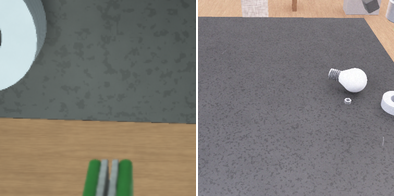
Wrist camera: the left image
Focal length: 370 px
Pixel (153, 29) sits 0.18 m from the camera.
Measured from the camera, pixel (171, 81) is 0.20 m away.
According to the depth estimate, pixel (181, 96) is 0.20 m from the camera.
